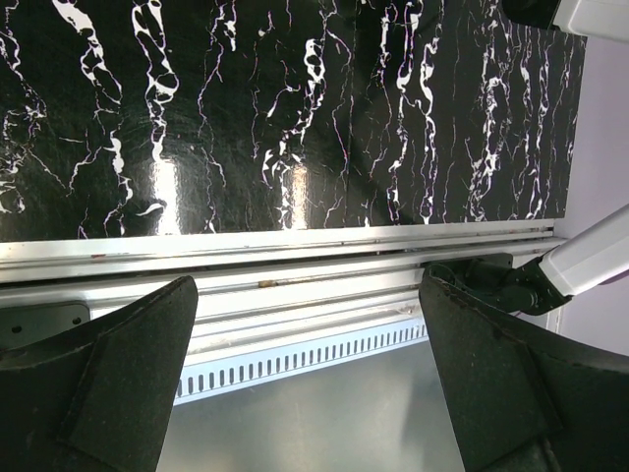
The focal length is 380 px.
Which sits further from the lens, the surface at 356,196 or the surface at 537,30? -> The surface at 537,30.
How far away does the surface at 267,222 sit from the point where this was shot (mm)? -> About 405 mm.
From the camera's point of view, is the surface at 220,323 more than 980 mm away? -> No.
